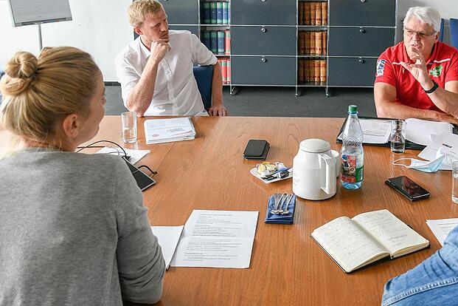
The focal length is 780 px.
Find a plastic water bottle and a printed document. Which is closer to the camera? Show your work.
Plastic water bottle: at (352, 151), depth ≈ 252.7 cm
Printed document: at (217, 239), depth ≈ 224.8 cm
Comparison: 224.8 < 252.7
Answer: printed document
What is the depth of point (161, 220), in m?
2.353
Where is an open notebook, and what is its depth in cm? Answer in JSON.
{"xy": [366, 239], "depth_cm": 220.4}
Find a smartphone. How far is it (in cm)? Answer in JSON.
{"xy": [408, 188], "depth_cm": 253.2}
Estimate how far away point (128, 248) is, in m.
1.945
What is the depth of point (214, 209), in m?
2.414
